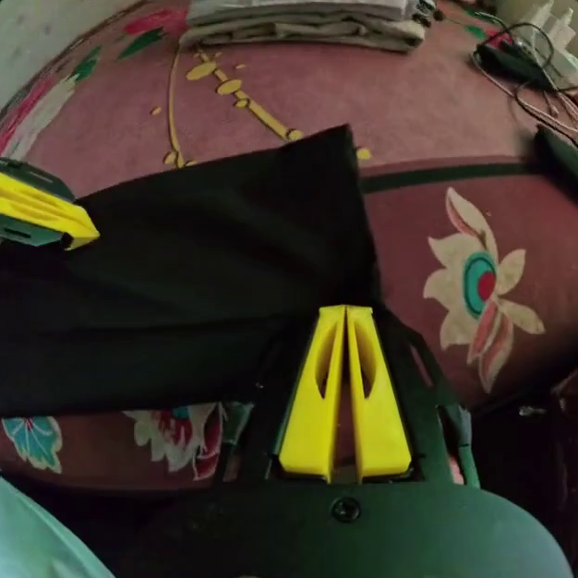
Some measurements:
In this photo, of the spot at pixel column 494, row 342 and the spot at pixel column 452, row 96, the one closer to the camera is the spot at pixel column 494, row 342.
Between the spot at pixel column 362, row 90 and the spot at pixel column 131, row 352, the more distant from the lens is the spot at pixel column 362, row 90.
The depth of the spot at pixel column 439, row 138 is 29.4 centimetres.
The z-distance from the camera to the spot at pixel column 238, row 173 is 28.1 centimetres.
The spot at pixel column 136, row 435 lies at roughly 26.2 centimetres from the camera.
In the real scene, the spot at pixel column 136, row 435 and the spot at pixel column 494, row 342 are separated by 44.4 centimetres, point to point.
